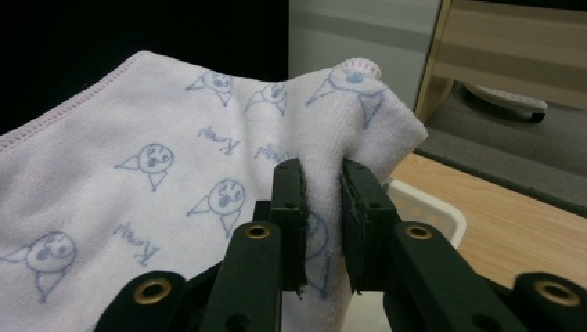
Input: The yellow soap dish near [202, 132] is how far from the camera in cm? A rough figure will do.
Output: Yellow soap dish not visible
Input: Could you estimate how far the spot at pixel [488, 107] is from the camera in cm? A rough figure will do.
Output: Around 159 cm
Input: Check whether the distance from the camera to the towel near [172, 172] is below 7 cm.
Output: No
